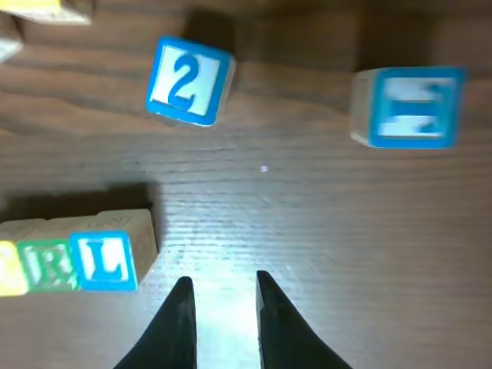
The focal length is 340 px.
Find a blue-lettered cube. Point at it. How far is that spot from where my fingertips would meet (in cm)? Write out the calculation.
Where the fingertips would meet: pixel (214, 304), depth ≈ 9.5 cm
Blue-lettered cube: pixel (407, 98), depth ≈ 12.6 cm
Forward = object depth - fingertip depth = 12.6 - 9.5 = 3.1 cm
Right of the fingertips ≈ 7.2 cm
Down from the fingertips ≈ -6.5 cm
Total distance = sqrt(forward^2 + right^2 + down^2) = sqrt(3.1^2 + 7.2^2 + (-6.5)^2) = 10.2 cm
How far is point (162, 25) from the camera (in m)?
0.159
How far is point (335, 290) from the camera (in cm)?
18.2
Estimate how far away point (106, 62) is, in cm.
16.6
